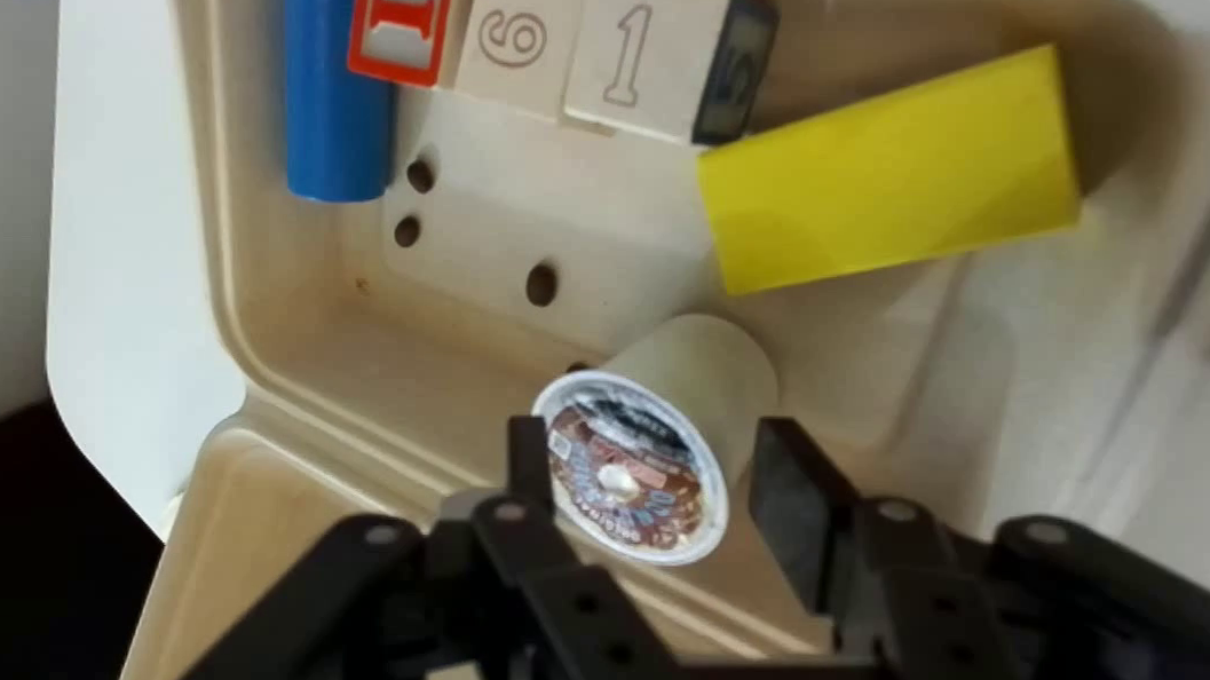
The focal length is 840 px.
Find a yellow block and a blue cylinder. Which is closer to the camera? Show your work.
Yellow block: at (924, 174), depth ≈ 14.6 cm
Blue cylinder: at (338, 103), depth ≈ 23.6 cm
Compare the depths: 14.6 < 23.6
Closer to the camera: yellow block
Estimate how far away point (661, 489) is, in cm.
18.6
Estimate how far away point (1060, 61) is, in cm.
14.4
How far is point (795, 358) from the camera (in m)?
0.20
